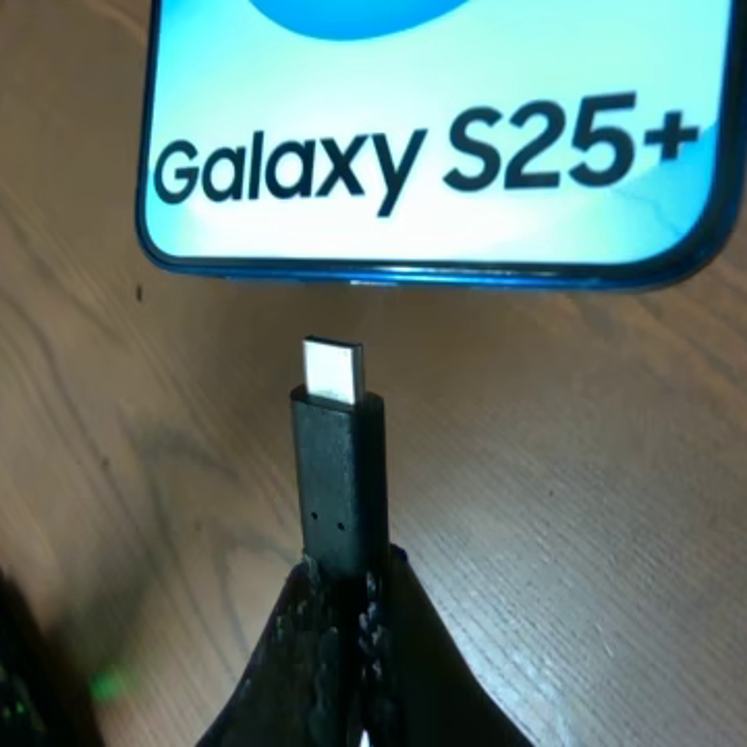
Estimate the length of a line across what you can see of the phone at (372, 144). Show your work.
True size ≈ 7.2 cm
Endpoints: (142, 144), (745, 144)
Size in the image = 745 - 142 = 603 px
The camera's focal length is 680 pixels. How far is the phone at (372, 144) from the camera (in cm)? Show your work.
Distance from the camera = focal length × true size / size in the image = 680 × 7.2 / 603 = 8.1 cm
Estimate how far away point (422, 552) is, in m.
0.328
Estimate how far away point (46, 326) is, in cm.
53.0
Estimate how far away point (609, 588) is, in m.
0.281
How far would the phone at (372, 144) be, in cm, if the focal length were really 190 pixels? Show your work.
Distance from the camera = focal length × true size / size in the image = 190 × 7.2 / 603 = 2.3 cm
